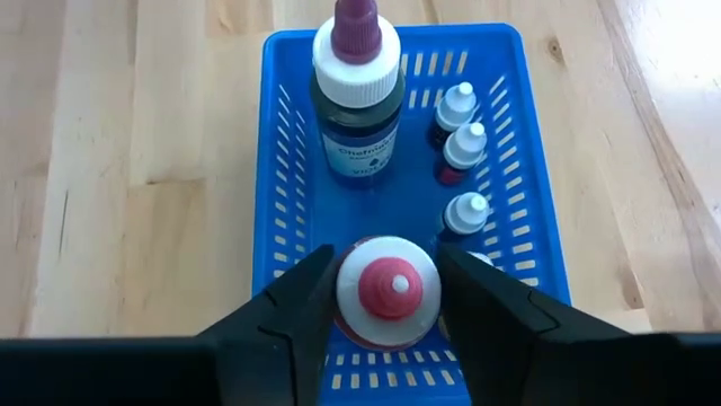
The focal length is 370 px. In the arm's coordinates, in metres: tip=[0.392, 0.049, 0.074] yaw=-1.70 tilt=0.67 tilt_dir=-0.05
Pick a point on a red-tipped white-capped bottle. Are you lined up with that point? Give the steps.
Red-tipped white-capped bottle: pixel (389, 281)
Going straight down, the gripper lands at: (394, 265)
Offset right in the picture ≈ -0.002 m
Offset up in the picture ≈ -0.006 m
Picture right, in the arm's axes = (cos(yaw), sin(yaw)) = (cos(-1.70), sin(-1.70)) = (-0.129, -0.992)
Picture up, in the arm's axes = (-sin(yaw), cos(yaw)) = (0.992, -0.129)
Move = offset right × picture right + offset up × picture up = -0.002 × (-0.129, -0.992) + (-0.006) × (0.992, -0.129) = (-0.006, 0.003) m
New position = tip + move = (0.392, 0.049) + (-0.006, 0.003) = (0.386, 0.052) m
Distance to move = √((-0.006)² + 0.003²) = 0.007 m
Lined up (within 0.02 m)? 0.007 < 0.02, so yes
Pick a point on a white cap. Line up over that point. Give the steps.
White cap: pixel (464, 146)
Going straight down, the gripper lands at: (394, 265)
Offset right in the picture ≈ 0.033 m
Offset up in the picture ≈ 0.057 m
Picture right, in the arm's axes = (cos(yaw), sin(yaw)) = (cos(-1.70), sin(-1.70)) = (-0.129, -0.992)
Picture up, in the arm's axes = (-sin(yaw), cos(yaw)) = (0.992, -0.129)
Move = offset right × picture right + offset up × picture up = 0.033 × (-0.129, -0.992) + 0.057 × (0.992, -0.129) = (0.052, -0.040) m
New position = tip + move = (0.392, 0.049) + (0.052, -0.040) = (0.444, 0.009) m
Distance to move = √(0.052² + (-0.040)²) = 0.066 m
Lined up to begin with (within 0.02 m)? 0.066 ≥ 0.02, so no
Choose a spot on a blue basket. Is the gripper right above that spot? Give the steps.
Blue basket: pixel (313, 213)
Going straight down, the gripper lands at: (394, 265)
Offset right in the picture ≈ -0.040 m
Offset up in the picture ≈ 0.038 m
Picture right, in the arm's axes = (cos(yaw), sin(yaw)) = (cos(-1.70), sin(-1.70)) = (-0.129, -0.992)
Picture up, in the arm's axes = (-sin(yaw), cos(yaw)) = (0.992, -0.129)
Move = offset right × picture right + offset up × picture up = -0.040 × (-0.129, -0.992) + 0.038 × (0.992, -0.129) = (0.043, 0.035) m
New position = tip + move = (0.392, 0.049) + (0.043, 0.035) = (0.435, 0.084) m
Distance to move = √(0.043² + 0.035²) = 0.055 m
Lined up (within 0.02 m)? 0.055 ≥ 0.02, so no
